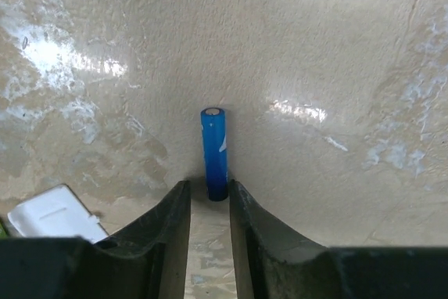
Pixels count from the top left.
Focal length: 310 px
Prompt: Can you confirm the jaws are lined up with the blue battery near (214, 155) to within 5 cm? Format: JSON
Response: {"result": true}

